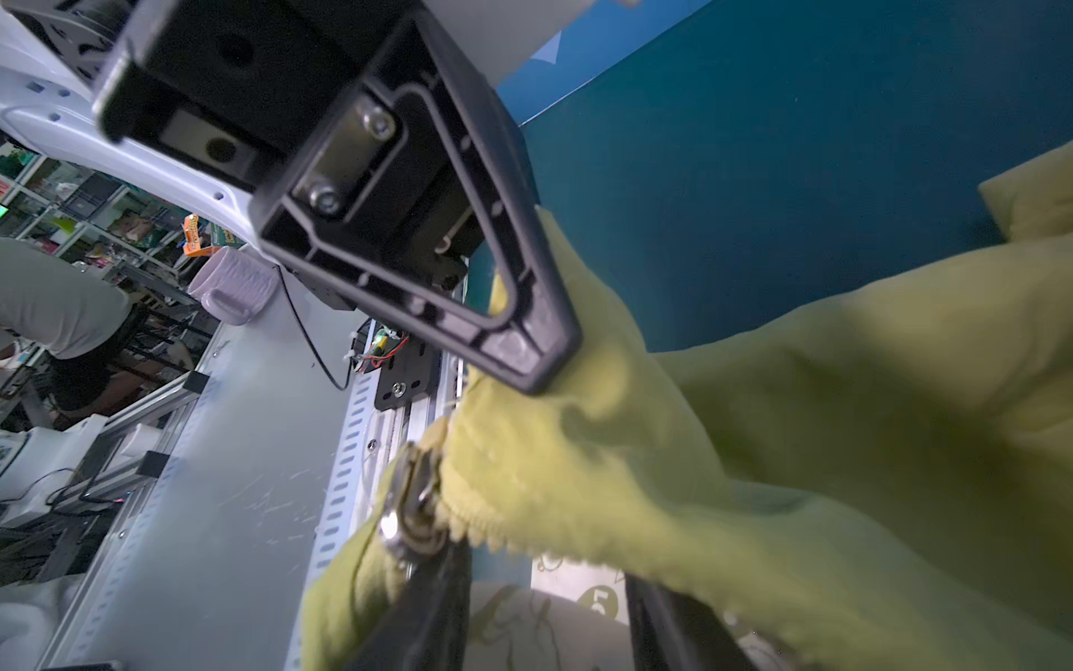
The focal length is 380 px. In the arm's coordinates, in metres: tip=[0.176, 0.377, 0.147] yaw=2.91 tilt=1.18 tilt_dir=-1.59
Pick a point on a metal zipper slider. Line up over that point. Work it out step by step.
Metal zipper slider: at (412, 510)
Going straight down, the gripper lands at: (535, 523)
Offset right in the image ≈ -0.009 m
Offset up in the image ≈ -0.003 m
Image right, in the arm's axes = (cos(yaw), sin(yaw)) = (cos(2.91), sin(2.91)) = (-0.973, 0.230)
Image up, in the arm's axes = (-sin(yaw), cos(yaw)) = (-0.230, -0.973)
Move = offset right × image right + offset up × image up = -0.009 × (-0.973, 0.230) + (-0.003) × (-0.230, -0.973) = (0.009, 0.001) m
New position = tip + move = (0.176, 0.377) + (0.009, 0.001) = (0.185, 0.378) m
Length of the move = √(0.009² + 0.001²) = 0.009 m
Lined up already (within 0.02 m)? 0.009 < 0.02, so yes
